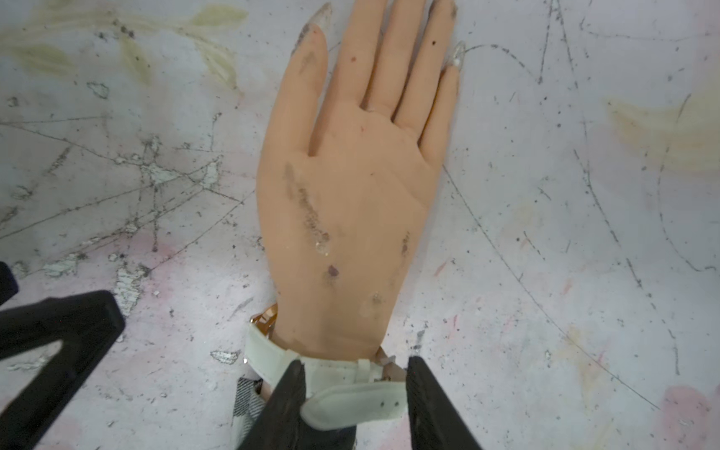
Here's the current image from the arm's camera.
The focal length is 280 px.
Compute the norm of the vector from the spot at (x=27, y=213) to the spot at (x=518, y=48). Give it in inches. 11 in
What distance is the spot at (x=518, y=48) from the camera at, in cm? 16 cm
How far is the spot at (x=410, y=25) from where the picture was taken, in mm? 129 mm
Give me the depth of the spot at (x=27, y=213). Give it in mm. 140 mm
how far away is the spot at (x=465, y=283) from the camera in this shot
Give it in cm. 17 cm
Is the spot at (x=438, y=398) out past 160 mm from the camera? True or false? false
